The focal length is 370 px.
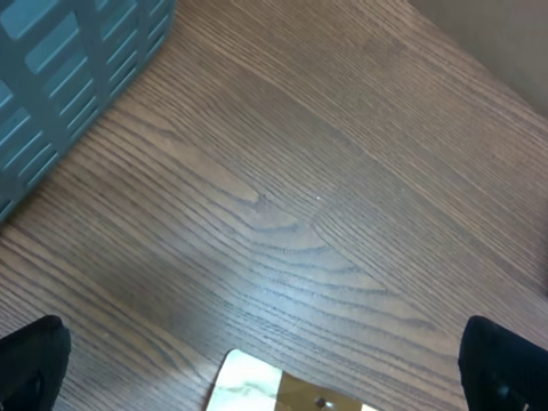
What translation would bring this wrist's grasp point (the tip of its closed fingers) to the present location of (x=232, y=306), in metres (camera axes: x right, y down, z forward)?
(-0.026, 0.041, 0.180)

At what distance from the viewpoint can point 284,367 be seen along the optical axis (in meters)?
0.278

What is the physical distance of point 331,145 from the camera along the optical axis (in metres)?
0.323

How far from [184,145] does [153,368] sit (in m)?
0.164

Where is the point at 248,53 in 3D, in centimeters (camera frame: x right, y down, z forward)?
(-2.2, -13.1, 31.7)

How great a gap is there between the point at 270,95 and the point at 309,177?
0.078 metres

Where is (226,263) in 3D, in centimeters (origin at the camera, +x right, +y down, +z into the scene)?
(-3.6, 4.4, 28.0)

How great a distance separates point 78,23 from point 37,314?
7.58 inches

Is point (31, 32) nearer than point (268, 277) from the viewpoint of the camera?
Yes

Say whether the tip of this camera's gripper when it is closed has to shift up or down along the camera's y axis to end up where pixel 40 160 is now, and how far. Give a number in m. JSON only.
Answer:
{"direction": "up", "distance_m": 0.059}

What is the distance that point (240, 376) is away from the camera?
268mm

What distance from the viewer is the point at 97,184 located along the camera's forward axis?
0.865 feet

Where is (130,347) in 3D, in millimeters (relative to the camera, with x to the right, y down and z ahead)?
(-99, 98, 251)

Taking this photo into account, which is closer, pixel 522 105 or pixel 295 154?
pixel 295 154

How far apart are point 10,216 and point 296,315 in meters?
0.216

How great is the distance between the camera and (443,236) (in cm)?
33.8

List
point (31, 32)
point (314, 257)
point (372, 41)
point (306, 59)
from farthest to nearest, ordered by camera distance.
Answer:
1. point (372, 41)
2. point (306, 59)
3. point (314, 257)
4. point (31, 32)

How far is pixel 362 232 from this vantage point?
12.46 inches

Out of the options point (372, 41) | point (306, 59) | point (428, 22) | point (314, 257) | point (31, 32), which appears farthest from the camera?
point (428, 22)

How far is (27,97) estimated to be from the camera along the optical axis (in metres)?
0.143

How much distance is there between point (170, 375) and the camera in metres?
0.255

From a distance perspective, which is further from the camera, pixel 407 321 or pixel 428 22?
pixel 428 22

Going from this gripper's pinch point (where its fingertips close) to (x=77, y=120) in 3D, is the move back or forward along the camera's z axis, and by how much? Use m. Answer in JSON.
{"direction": "forward", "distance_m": 0.110}

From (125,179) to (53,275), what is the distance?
82 mm

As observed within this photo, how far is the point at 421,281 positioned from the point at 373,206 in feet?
0.253

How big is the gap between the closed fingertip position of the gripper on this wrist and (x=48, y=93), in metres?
0.137

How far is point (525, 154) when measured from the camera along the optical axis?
1.255 feet
